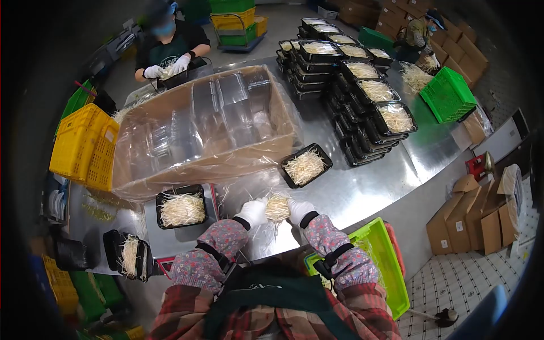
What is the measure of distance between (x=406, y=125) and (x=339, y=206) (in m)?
0.40

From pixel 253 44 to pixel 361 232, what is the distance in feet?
9.42

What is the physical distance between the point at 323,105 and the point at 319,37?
390mm

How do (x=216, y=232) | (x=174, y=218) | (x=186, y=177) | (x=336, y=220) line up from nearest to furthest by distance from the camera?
(x=216, y=232) < (x=174, y=218) < (x=186, y=177) < (x=336, y=220)

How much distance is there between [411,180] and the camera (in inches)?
28.05

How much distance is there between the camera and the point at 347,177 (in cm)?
70.8

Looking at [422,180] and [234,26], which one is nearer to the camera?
[422,180]

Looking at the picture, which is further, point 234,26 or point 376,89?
point 234,26

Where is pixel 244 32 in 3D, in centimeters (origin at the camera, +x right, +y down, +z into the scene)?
(-48.3, -190.9, 188.1)

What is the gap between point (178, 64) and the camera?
69.1cm

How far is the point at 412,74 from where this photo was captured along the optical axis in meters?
1.02

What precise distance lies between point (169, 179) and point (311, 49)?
0.74 m

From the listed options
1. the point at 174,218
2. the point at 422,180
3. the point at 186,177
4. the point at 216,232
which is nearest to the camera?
the point at 216,232

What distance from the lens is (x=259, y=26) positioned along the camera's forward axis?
7.109ft

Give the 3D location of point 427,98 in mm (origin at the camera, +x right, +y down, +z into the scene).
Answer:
(1260, -594, 984)

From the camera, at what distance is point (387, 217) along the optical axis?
1.47m

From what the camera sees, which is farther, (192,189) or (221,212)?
(221,212)

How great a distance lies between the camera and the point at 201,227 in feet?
1.63

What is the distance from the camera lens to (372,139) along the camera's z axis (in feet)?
1.83

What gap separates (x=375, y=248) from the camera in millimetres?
760

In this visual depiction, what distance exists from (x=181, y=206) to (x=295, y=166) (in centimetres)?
42.5

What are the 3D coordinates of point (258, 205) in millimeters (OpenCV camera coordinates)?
(-64, 120, 543)

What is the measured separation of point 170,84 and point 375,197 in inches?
44.95
